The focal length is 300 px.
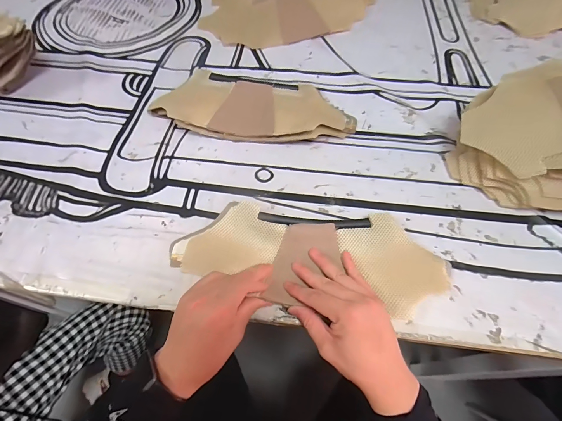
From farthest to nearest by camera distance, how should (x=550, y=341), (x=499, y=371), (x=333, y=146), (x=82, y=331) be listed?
(x=82, y=331)
(x=499, y=371)
(x=333, y=146)
(x=550, y=341)

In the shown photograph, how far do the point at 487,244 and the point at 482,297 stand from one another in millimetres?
79

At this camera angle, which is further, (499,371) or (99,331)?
(99,331)

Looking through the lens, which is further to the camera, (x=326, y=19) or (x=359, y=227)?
(x=326, y=19)

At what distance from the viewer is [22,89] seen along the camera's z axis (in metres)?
0.589

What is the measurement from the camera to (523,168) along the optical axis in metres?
0.405

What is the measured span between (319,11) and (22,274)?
72.9 centimetres

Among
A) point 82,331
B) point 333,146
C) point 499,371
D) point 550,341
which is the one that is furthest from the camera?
point 82,331

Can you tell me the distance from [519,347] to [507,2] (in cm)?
72.9

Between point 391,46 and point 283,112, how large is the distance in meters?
0.319

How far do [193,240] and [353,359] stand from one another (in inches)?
9.88

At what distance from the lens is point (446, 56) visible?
0.630m

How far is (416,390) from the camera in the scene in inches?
12.34

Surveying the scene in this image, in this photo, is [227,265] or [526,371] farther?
[526,371]

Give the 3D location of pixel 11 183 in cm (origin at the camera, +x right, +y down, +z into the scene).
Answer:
(-42.6, -4.3, 47.6)

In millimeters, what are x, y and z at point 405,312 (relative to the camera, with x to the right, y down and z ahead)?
(159, 130, 383)

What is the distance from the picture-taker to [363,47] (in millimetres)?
646

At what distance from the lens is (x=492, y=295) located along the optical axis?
1.296 feet

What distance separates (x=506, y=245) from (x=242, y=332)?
38.3 centimetres

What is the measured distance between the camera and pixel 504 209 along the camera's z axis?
454mm

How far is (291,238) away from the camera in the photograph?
41.5 centimetres

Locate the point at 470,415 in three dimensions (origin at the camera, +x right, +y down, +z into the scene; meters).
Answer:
(0.566, 0.614, 0.899)

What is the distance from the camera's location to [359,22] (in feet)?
2.225
